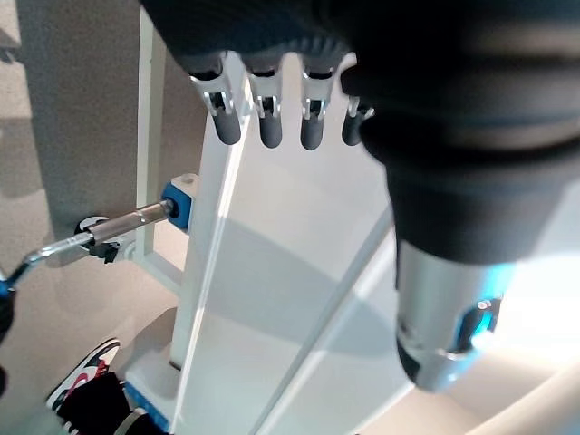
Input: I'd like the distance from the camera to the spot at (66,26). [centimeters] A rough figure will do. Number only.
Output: 41
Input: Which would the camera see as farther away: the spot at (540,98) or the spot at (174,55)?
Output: spot at (174,55)
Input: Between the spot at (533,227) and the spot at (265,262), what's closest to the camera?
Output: spot at (533,227)
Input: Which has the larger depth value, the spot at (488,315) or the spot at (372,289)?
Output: spot at (372,289)
